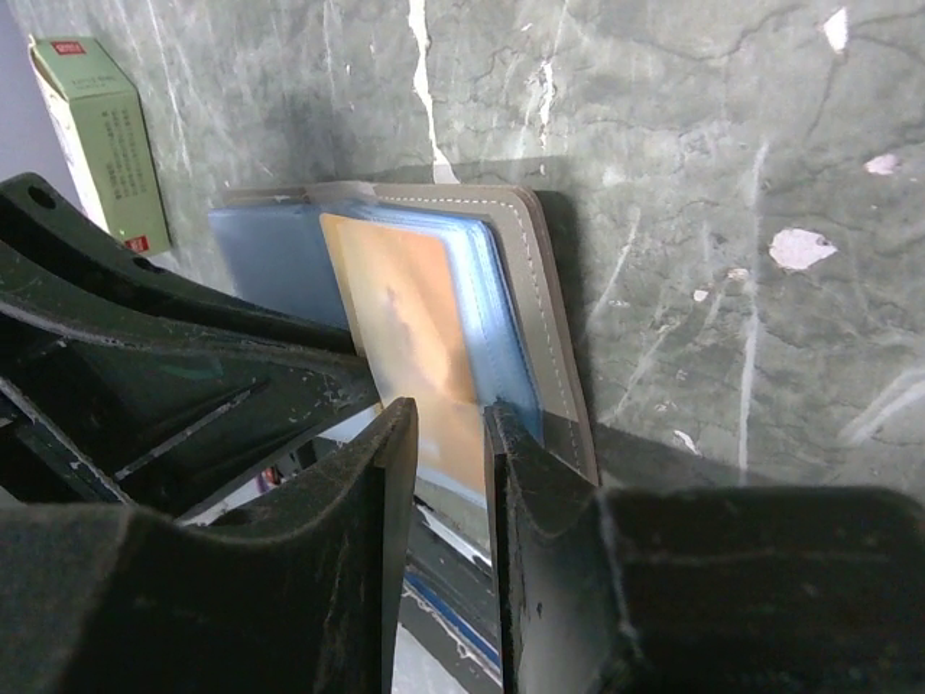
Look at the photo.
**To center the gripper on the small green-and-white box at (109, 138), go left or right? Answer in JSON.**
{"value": "left"}

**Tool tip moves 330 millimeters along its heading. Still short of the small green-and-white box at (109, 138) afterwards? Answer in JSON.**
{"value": false}

